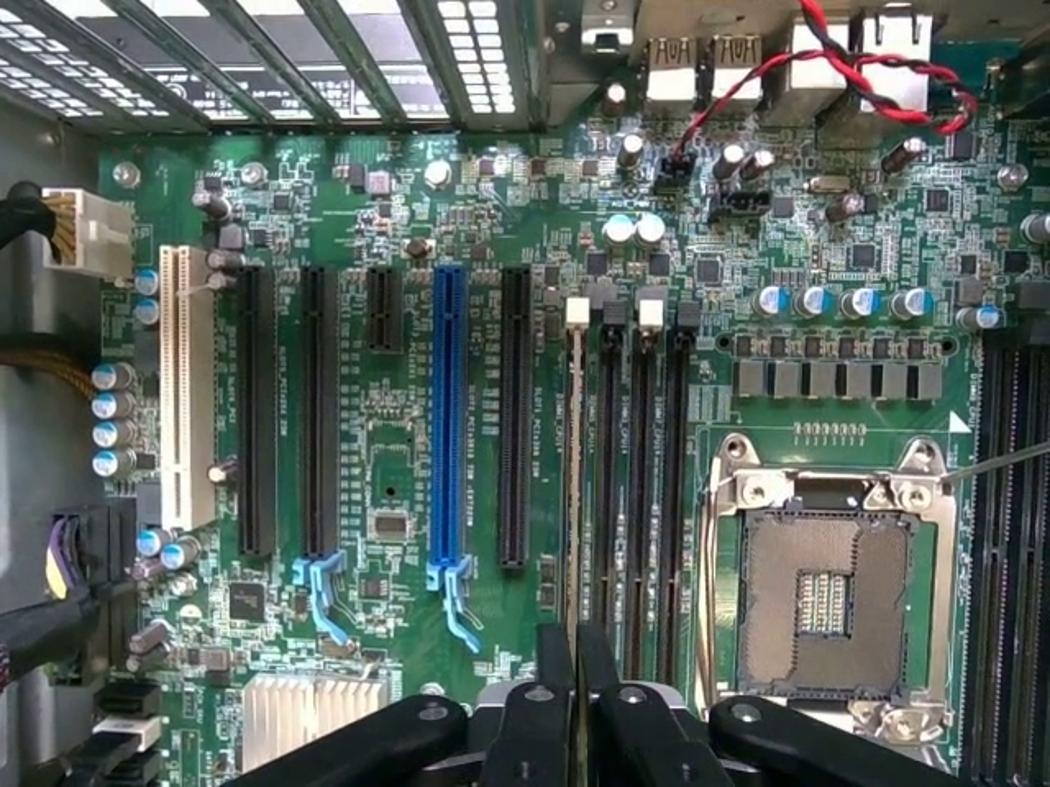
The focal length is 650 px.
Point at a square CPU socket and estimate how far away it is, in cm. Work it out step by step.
Pixel: (819, 600)
Endpoints: (822, 697), (830, 512)
Span in the image = sqrt((830 - 822)**2 + (697 - 512)**2) = 185 px
True span ~ 5.8 cm
Distance from the camera = focal length * true span / span in the image = 650 * 5.8 / 185 = 20.4 cm
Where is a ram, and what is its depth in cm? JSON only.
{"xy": [576, 491], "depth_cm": 20.1}
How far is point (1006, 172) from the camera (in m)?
0.191
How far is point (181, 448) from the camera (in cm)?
19.6
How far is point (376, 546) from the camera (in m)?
0.208
